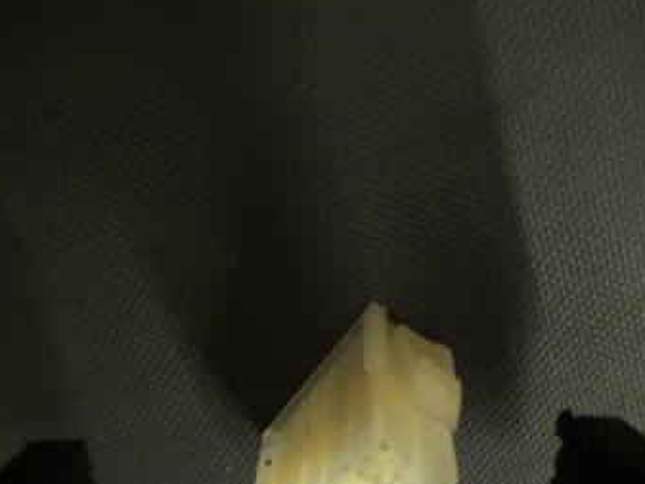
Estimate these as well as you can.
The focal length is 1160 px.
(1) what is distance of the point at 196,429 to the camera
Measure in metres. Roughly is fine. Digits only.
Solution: 0.17
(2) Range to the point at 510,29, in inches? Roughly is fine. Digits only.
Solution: 6
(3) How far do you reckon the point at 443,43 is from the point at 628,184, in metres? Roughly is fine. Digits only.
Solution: 0.03
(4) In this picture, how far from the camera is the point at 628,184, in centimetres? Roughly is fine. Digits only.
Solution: 15
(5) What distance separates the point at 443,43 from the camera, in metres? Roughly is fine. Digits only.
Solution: 0.14
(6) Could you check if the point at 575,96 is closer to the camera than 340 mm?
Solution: Yes.
